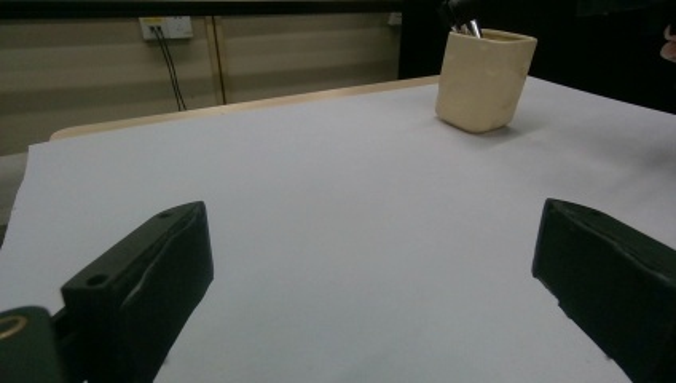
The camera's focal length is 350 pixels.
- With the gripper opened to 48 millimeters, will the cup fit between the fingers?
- no
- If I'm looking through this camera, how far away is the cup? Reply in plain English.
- Along the camera's viewing axis, the cup is 392 millimeters out.
